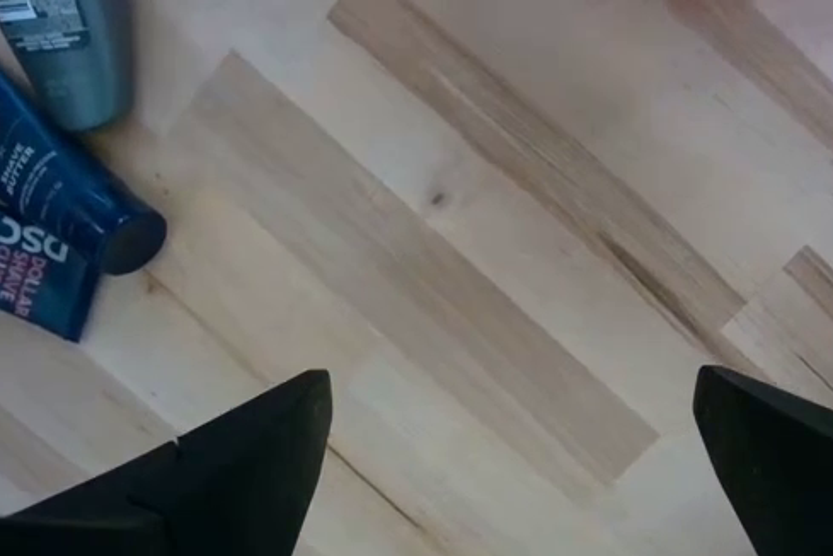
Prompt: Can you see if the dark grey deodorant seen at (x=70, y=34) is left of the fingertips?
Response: Yep

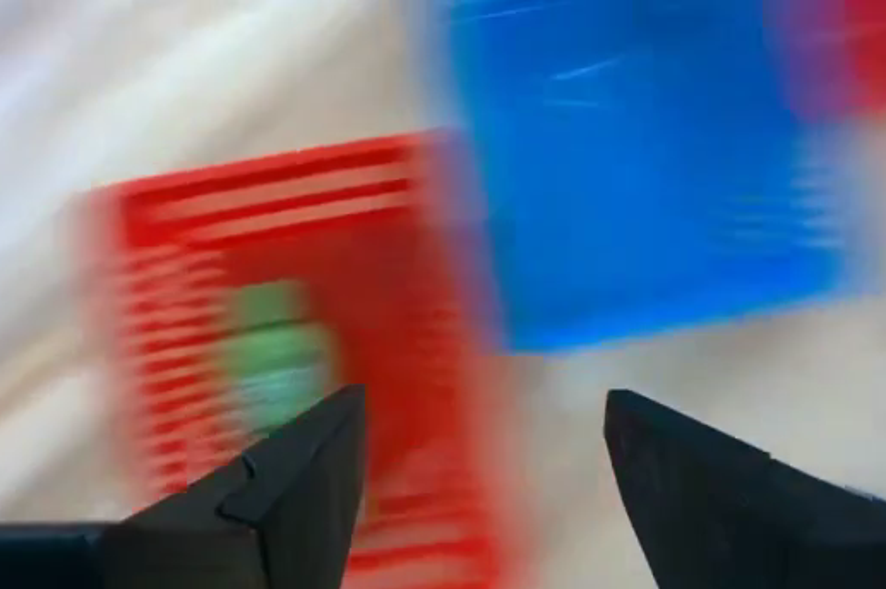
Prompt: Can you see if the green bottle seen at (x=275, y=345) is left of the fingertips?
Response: Yep

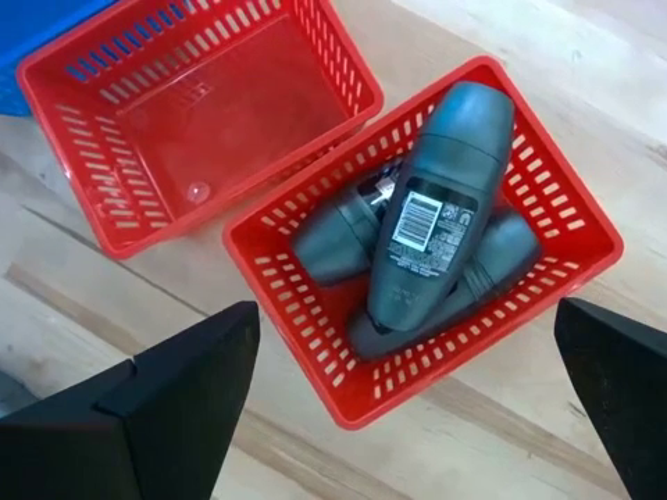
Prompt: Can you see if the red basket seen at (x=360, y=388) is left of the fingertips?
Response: Yep

